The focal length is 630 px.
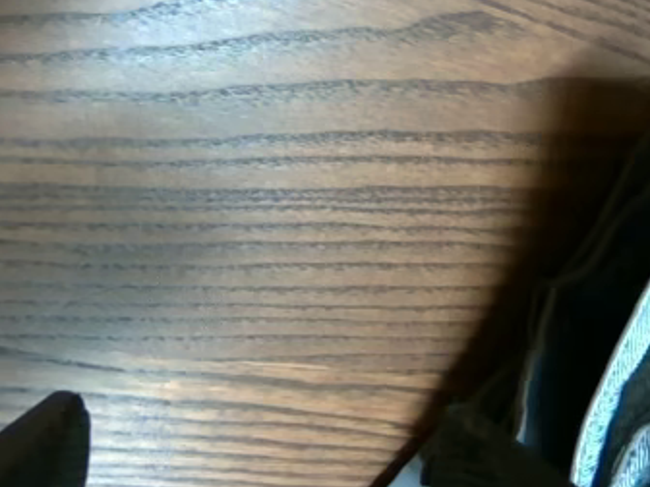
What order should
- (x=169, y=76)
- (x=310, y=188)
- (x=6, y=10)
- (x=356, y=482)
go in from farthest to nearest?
(x=356, y=482), (x=310, y=188), (x=169, y=76), (x=6, y=10)

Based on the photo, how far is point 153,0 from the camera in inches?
5.90

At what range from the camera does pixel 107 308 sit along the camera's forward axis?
0.565 feet

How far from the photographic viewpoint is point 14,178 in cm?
15.1

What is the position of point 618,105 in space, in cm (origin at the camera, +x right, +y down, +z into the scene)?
(9.9, -4.7, 22.1)

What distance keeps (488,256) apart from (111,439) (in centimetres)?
13.5

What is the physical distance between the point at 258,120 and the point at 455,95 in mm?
63

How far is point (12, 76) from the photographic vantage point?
5.62 inches

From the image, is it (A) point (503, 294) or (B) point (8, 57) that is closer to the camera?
(B) point (8, 57)

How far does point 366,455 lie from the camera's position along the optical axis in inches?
9.01

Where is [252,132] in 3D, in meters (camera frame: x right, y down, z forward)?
(-0.020, -0.031, 0.172)

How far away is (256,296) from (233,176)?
38 millimetres

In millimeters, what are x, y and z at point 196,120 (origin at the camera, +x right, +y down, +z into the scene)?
(-35, -33, 164)

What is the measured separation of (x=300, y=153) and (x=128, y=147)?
0.05 meters

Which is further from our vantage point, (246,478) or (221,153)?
(246,478)

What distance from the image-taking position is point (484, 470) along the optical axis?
0.261ft

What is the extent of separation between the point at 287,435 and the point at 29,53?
0.14 metres

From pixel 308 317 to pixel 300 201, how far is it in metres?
0.04

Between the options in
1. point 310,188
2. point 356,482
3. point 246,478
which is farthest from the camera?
point 356,482

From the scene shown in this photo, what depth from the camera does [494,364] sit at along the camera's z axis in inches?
9.40

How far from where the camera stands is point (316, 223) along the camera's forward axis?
0.622 ft

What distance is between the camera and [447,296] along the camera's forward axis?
219 mm

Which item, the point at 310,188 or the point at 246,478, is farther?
the point at 246,478
